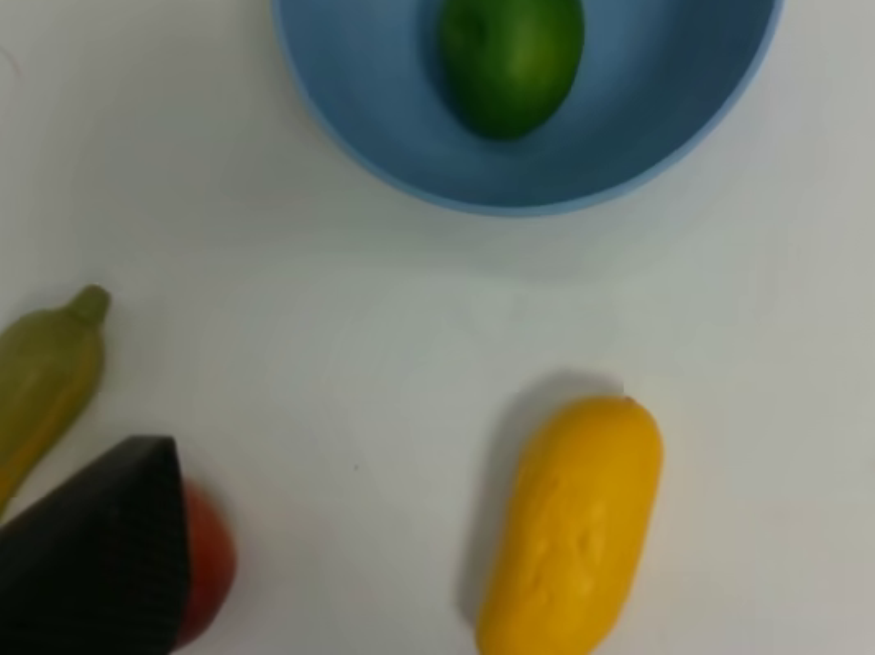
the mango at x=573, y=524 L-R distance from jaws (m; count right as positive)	0.018
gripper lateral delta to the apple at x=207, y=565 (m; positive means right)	-0.126
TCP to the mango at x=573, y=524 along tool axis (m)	0.207
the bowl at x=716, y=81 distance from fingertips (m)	0.268
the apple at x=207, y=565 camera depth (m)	0.396
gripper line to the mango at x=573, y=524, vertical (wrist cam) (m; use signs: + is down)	0.157
